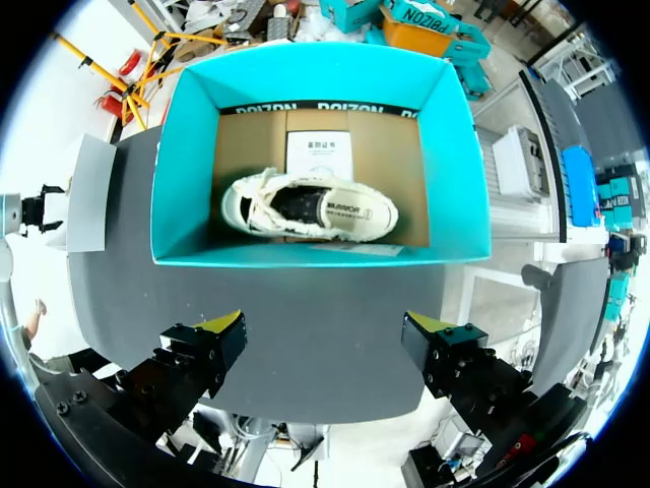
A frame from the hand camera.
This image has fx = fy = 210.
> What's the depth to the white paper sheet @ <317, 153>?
34.6 centimeters.
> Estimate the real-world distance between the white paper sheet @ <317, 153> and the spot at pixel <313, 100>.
9.8 centimeters.
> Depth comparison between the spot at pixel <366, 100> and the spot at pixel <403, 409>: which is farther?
The spot at pixel <403, 409>.
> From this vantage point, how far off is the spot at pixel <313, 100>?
31.2 centimeters.
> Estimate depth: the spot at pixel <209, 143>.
31.7 centimeters.
